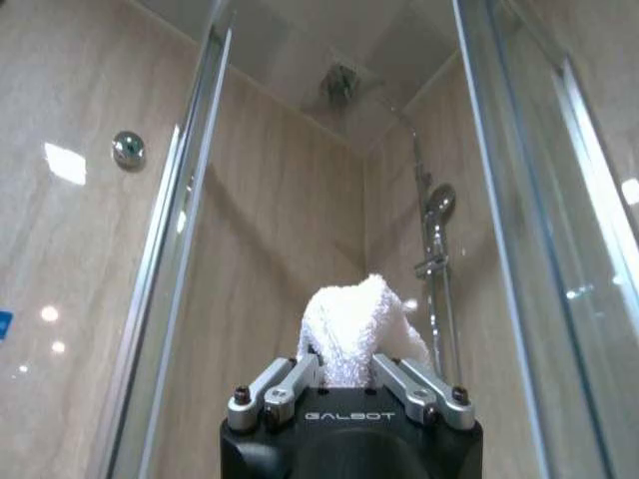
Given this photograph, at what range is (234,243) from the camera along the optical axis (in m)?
1.121

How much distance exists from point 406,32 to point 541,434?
1167 mm

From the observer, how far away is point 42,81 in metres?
0.885

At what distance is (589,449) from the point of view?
39.5 centimetres

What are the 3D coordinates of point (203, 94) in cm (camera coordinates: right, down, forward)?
(-28.5, -27.2, 76.8)

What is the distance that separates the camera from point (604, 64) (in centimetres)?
82.8

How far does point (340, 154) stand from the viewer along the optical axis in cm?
159.1

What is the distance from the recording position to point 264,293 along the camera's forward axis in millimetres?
1129

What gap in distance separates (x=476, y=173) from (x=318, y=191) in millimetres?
639

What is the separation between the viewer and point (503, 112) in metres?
0.584

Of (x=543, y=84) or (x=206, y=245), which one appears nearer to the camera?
(x=543, y=84)

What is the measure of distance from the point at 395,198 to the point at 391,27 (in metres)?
0.499

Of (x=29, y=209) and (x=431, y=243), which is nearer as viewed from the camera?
(x=29, y=209)

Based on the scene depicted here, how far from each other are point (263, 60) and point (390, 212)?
28.23 inches

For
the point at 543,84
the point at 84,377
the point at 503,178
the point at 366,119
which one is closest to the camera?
the point at 503,178

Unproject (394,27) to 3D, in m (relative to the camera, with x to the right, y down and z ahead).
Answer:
(0.272, -0.624, 1.224)

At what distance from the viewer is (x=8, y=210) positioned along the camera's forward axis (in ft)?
2.437

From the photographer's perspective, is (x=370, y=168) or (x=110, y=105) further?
(x=370, y=168)

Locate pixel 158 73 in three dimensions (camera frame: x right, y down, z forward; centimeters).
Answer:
(-56.9, -44.9, 111.2)

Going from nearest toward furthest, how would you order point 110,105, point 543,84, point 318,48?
1. point 543,84
2. point 110,105
3. point 318,48

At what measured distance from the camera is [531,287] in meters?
0.448

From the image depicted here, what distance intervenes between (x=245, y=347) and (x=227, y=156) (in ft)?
1.777

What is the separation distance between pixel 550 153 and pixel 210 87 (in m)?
0.792
